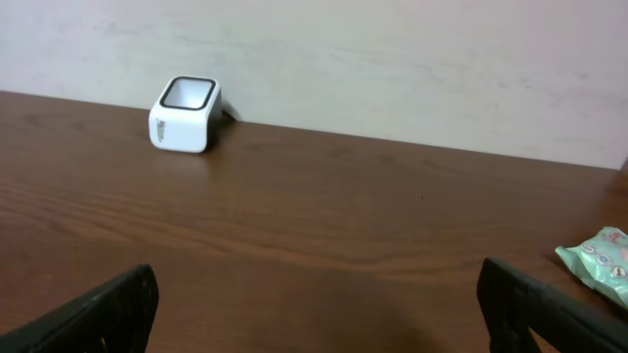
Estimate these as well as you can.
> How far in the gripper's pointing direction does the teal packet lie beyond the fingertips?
18.4 cm
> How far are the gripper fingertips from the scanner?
43.5 cm
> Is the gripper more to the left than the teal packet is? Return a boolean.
true
